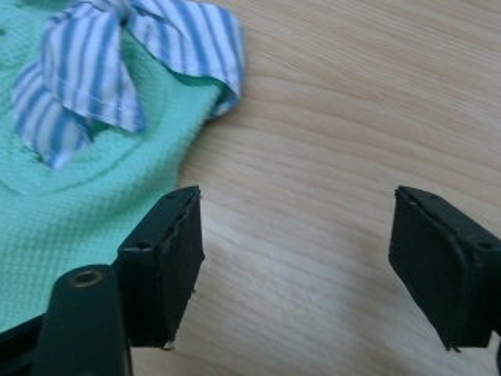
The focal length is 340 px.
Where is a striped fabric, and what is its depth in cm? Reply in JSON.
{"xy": [74, 90], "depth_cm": 12.2}
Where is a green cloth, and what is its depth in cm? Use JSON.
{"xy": [35, 221], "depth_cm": 11.4}
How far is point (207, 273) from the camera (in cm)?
11.3
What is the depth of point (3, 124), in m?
0.132
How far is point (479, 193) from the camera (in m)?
0.125
